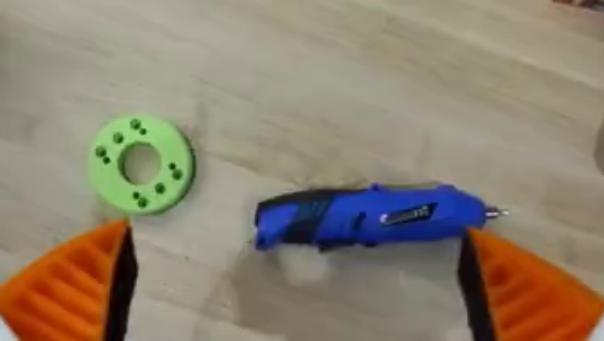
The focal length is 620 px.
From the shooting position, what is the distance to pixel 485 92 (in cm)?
58.9

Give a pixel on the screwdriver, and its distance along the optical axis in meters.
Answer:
[373,218], 0.521 meters

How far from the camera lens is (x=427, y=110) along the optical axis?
0.582 metres

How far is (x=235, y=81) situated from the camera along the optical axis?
57.2 cm

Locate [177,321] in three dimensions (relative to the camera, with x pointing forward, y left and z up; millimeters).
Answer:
(539, 110, -135)

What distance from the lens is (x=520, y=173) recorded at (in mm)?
581

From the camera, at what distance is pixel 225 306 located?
544 millimetres

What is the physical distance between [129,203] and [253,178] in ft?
0.368

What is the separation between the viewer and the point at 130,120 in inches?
21.23

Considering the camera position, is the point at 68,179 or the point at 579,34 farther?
the point at 579,34

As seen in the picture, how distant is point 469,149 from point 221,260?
252 millimetres

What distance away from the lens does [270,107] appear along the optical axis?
571mm

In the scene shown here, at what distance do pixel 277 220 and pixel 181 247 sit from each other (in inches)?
3.74

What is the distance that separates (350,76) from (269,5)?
10.0 centimetres

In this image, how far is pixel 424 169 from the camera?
575mm

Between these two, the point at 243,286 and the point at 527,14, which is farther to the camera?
the point at 527,14

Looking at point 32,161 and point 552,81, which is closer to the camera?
point 32,161

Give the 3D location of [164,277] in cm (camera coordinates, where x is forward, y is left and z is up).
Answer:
(54.3, 12.3, -9.6)
